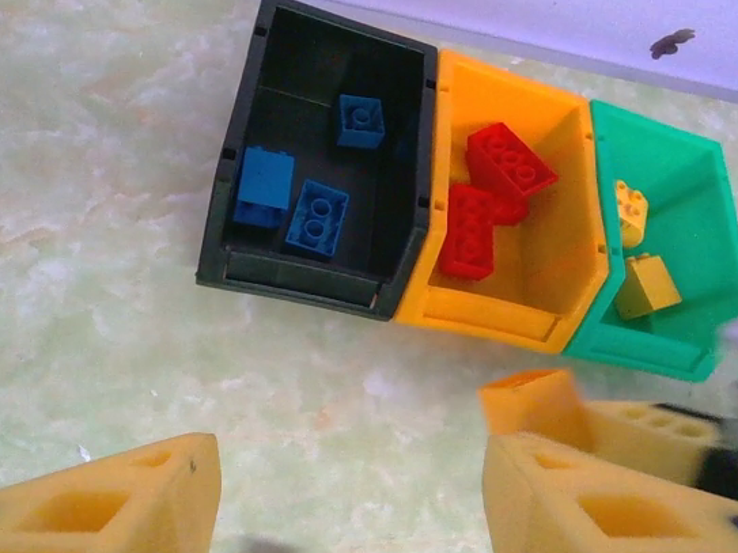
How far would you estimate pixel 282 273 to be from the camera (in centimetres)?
30.8

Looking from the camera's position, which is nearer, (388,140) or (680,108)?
(388,140)

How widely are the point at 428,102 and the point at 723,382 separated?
0.334 m

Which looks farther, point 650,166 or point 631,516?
point 650,166

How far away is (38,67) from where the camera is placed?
13.41 inches

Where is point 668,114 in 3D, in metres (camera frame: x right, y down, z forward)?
(0.301, -0.163, 0.543)

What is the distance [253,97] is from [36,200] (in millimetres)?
148

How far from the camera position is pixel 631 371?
16.40 inches

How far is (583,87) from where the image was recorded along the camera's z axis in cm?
51.6

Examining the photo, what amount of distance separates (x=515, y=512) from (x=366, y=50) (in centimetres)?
32.9

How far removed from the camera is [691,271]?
1.359 ft

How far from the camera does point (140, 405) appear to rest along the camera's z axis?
0.294 meters

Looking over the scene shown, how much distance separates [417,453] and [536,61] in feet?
1.240

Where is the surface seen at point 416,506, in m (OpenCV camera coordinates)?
(0.028, 0.139, 0.328)

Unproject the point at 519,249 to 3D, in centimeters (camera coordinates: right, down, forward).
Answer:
(11.6, -2.1, 41.7)

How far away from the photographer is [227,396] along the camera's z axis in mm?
312

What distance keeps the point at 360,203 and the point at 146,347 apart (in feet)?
0.571

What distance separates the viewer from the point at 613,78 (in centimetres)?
53.7

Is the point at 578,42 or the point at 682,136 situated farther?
the point at 578,42

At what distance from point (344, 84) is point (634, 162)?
0.782 feet

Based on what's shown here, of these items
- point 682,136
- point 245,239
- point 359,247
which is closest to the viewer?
point 245,239

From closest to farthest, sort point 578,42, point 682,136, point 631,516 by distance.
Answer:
point 631,516, point 682,136, point 578,42

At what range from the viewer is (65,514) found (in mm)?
70
